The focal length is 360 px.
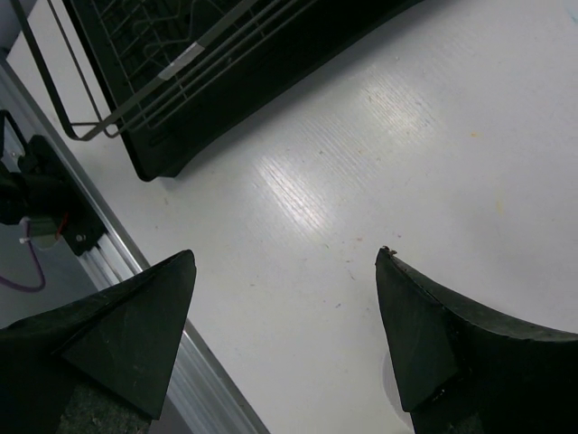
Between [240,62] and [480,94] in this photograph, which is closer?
[480,94]

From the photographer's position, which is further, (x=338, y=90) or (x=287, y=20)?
(x=338, y=90)

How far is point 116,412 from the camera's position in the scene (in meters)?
0.086

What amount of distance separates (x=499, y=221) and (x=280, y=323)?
10.28 inches

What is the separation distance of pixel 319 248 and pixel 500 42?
26.7cm

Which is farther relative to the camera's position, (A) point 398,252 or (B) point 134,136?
(B) point 134,136

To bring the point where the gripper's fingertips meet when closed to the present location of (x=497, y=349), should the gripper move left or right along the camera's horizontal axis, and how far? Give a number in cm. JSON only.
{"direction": "right", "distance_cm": 3.8}

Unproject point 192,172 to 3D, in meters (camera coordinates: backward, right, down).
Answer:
(-0.459, -0.133, -0.056)

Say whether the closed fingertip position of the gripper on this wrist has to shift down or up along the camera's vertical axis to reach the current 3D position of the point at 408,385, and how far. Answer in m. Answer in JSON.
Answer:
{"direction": "down", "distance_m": 0.031}

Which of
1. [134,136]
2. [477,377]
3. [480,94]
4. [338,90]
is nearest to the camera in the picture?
[477,377]

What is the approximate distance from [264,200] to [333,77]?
6.23 inches

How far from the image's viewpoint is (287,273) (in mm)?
417

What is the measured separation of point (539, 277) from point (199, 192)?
15.10 inches

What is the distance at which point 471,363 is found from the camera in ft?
0.217

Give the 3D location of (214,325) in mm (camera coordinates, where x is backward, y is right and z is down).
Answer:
(-461, -106, 144)

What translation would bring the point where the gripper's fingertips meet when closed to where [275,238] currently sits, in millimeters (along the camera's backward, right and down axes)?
(-271, -18, 9)

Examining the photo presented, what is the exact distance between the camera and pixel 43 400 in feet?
0.209

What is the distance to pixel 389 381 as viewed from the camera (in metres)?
0.380

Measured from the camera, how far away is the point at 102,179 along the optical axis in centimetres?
52.0

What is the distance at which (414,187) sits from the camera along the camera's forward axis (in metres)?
0.360

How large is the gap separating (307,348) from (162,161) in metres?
0.282

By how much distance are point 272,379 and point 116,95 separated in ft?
1.304

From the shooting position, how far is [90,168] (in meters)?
0.527

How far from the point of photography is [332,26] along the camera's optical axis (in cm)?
34.7

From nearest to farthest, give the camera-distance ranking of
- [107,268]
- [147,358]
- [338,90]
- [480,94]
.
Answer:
[147,358], [480,94], [338,90], [107,268]

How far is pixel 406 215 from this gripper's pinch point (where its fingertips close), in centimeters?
24.6

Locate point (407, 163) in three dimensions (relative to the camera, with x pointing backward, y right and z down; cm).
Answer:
(-36.1, 11.4, -5.3)
